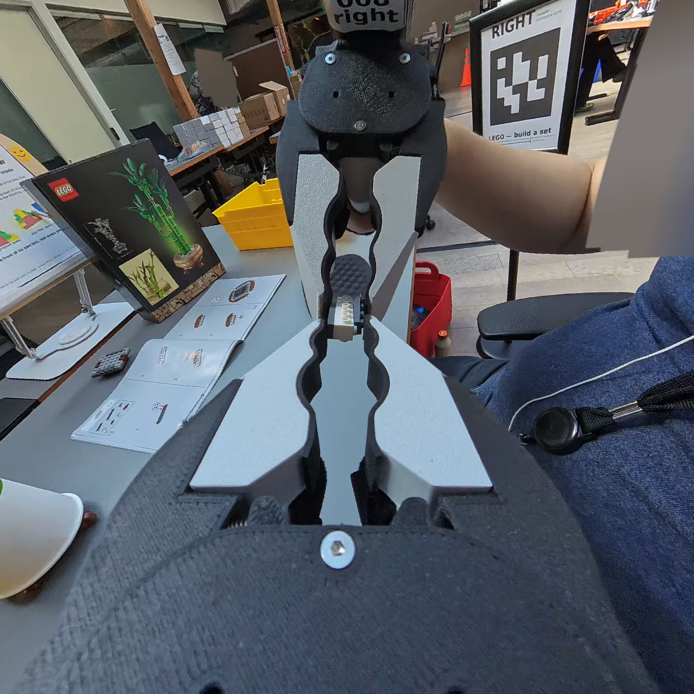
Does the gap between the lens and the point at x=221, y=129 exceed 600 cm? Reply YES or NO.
NO
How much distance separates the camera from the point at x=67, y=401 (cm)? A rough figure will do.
46
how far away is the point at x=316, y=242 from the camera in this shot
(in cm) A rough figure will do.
16
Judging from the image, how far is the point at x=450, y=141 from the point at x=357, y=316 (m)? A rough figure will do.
0.21
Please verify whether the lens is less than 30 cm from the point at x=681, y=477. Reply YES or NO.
YES
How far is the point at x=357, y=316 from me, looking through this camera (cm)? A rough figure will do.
15
